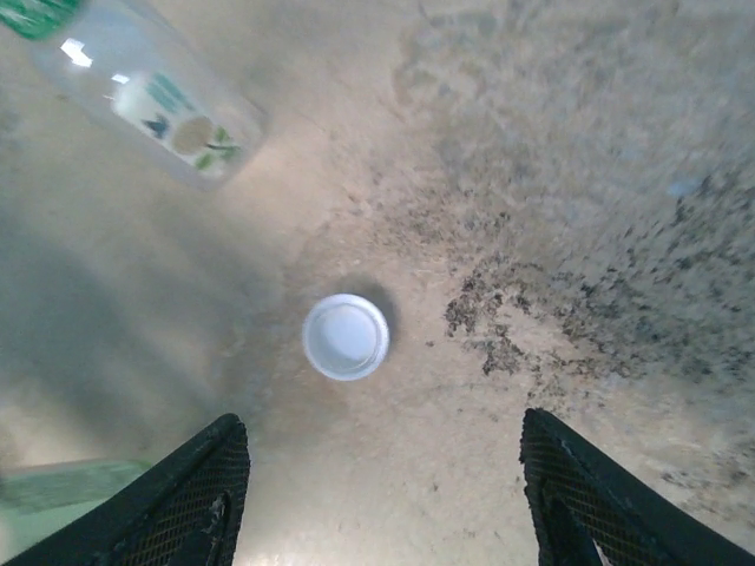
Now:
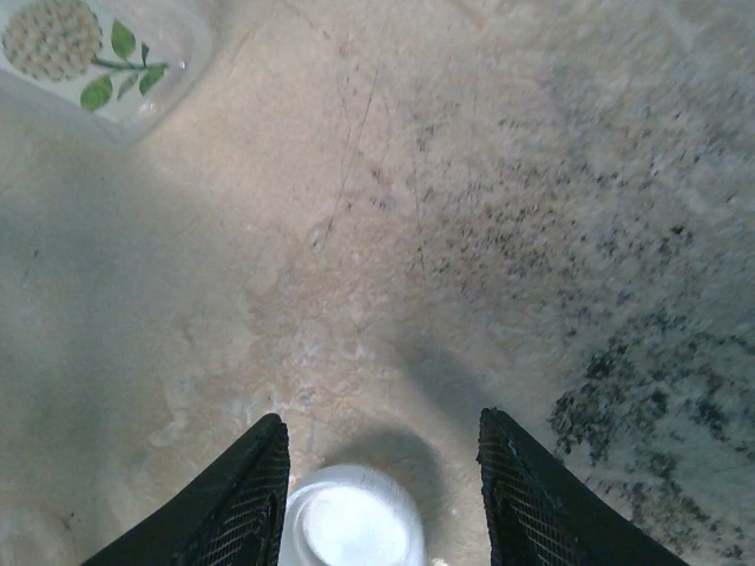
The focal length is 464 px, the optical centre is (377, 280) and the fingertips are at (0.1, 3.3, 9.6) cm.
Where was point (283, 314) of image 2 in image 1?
[302, 275]
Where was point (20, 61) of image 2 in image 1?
[174, 145]
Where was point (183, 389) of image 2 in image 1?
[243, 322]
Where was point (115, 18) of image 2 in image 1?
[218, 124]
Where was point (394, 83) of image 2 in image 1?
[360, 152]
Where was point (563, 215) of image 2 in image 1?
[447, 211]
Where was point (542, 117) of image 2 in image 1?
[435, 164]
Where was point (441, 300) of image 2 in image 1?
[387, 259]
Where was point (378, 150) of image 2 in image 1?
[352, 186]
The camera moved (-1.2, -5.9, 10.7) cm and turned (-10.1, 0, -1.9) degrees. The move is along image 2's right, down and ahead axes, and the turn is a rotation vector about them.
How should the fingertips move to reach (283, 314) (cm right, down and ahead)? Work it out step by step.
Match in image 1: (302, 275)
Lens distortion: small
Without the rotation = (302, 275) rotated by (10.1, 0, 1.9) degrees = (302, 190)
Parallax in y = 190 − 314 = -124 px
Pixels from centre = 190 − 280 = -90 px
Depth = (focal length × move down − pixels from centre × move ahead) / parallax = (464 × (-5.9) − (-90) × 10.7) / (-124) = (-2737.6 − (-963)) / (-124) = -1774.6 / (-124) = 14.3 cm
Right of the camera = (x − centre x) × depth / focal length = (283 − 377) × 14.3 / 464 = -2.9 cm
Down from the camera = (y − centre y) × depth / focal length = (314 − 280) × 14.3 / 464 = 1.0 cm
Offset = (right, down, depth) − fingertips = (-2.9, 1.0, 14.3) − (0.1, 3.3, 9.6) = (-3.0, -2.3, 4.7) cm
If I closed now, would that point be between the fingertips? no
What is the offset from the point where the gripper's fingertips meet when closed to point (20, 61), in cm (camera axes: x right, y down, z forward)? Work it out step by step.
Match in image 1: (174, 145)
Lens distortion: small
Without the rotation = (174, 145) rotated by (10.1, 0, 1.9) degrees = (166, 43)
Parallax in x = 166 − 20 = 146 px
Pixels from centre = 166 − 377 = -211 px
Depth = (focal length × move right − pixels from centre × move ahead) / parallax = (464 × (-1.2) − (-211) × 10.7) / 146 = (-556.8 − (-2257.7)) / 146 = 1700.9 / 146 = 11.7 cm
Right of the camera = (x − centre x) × depth / focal length = (20 − 377) × 11.7 / 464 = -9.0 cm
Down from the camera = (y − centre y) × depth / focal length = (61 − 280) × 11.7 / 464 = -5.5 cm
Offset = (right, down, depth) − fingertips = (-9.0, -5.5, 11.7) − (0.1, 3.3, 9.6) = (-9.1, -8.8, 2.1) cm
If I closed now, would that point be between the fingertips? no
